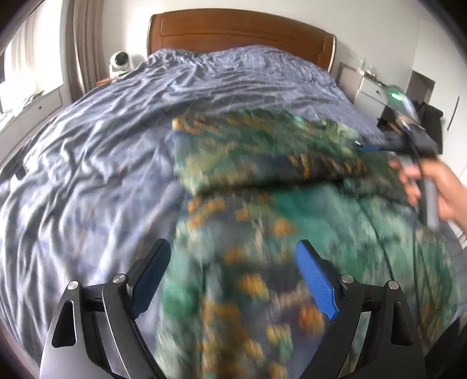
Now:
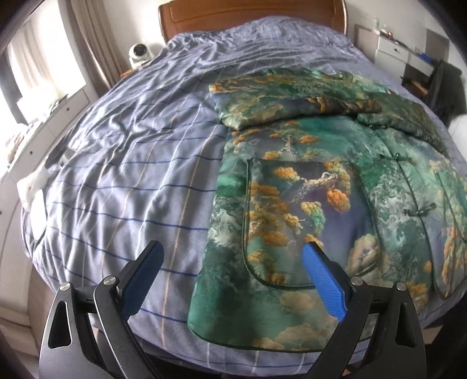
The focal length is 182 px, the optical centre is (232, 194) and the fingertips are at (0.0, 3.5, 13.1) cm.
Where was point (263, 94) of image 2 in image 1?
[233, 142]
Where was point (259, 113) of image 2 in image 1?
[225, 173]
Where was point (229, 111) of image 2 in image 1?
[186, 164]
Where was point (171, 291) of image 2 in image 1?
out of view
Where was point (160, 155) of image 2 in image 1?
[101, 219]
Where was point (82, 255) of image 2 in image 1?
[28, 322]
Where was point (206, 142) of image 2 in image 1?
[155, 213]
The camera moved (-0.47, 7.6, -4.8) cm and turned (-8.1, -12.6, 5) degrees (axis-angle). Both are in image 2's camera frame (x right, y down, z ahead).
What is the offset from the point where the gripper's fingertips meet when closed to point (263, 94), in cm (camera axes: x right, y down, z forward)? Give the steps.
In image 1: (233, 142)
Lens distortion: too large to triangulate
Depth by eye ≈ 27.6 cm
Right of the camera ≈ 5.2 cm
Down from the camera ≈ -17.2 cm
Offset = (right, down, depth) - fingertips = (5.2, -17.2, 27.6) - (0.0, 3.5, 13.1) = (5.2, -20.7, 14.5) cm
Between the fingers? no
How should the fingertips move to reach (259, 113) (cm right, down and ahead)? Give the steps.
In image 1: (225, 173)
Lens distortion: too large to triangulate
Depth by eye ≈ 25.1 cm
Right of the camera ≈ 4.0 cm
Down from the camera ≈ -12.1 cm
Offset = (right, down, depth) - fingertips = (4.0, -12.1, 25.1) - (0.0, 3.5, 13.1) = (4.0, -15.6, 12.0) cm
Between the fingers? no
